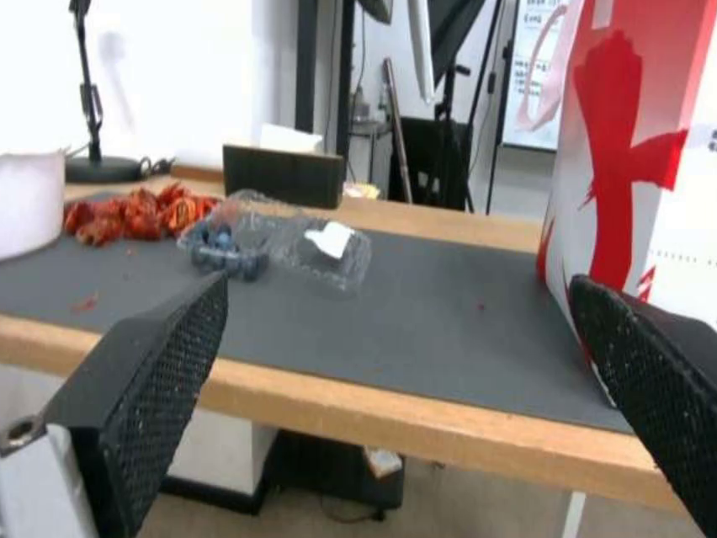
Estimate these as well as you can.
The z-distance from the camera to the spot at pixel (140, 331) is 10 cm.
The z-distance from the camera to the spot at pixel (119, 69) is 96 cm.
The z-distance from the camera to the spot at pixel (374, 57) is 285 cm.
